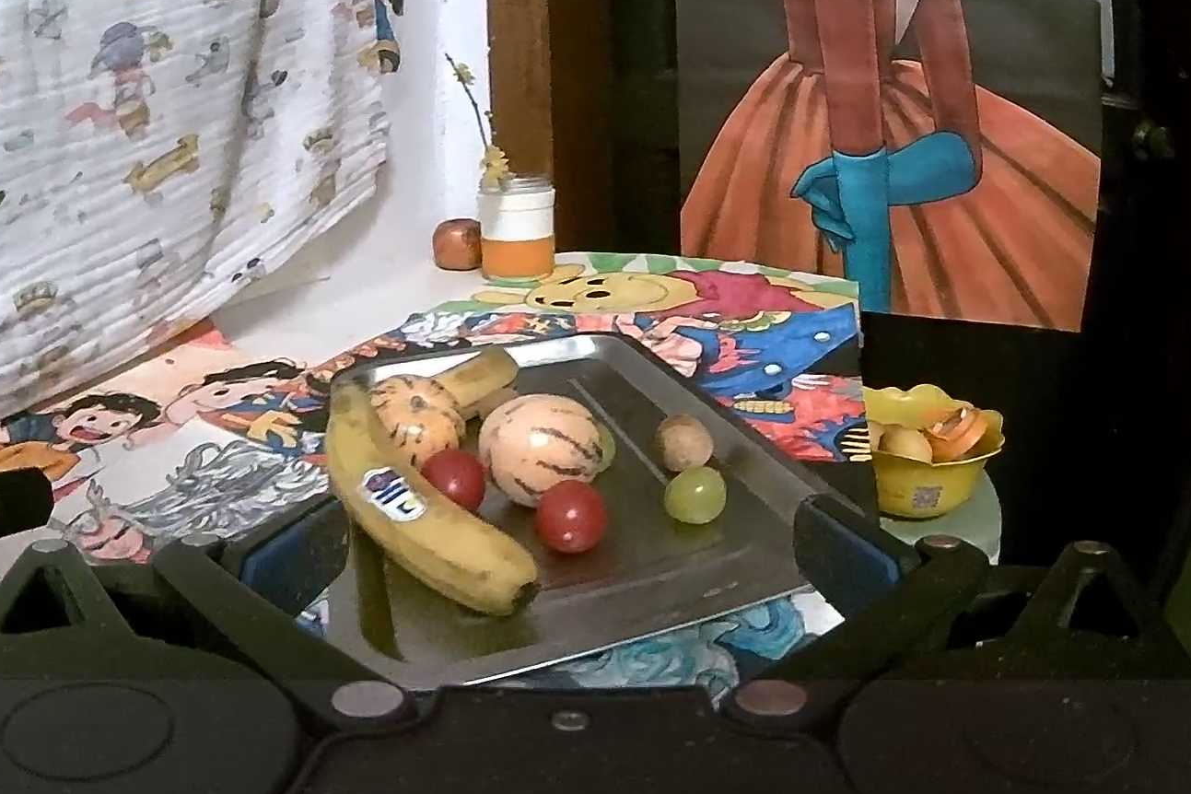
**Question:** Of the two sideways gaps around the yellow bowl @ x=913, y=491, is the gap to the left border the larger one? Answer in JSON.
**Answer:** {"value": "yes"}

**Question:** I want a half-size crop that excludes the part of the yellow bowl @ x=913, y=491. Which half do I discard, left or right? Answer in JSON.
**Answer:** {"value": "right"}

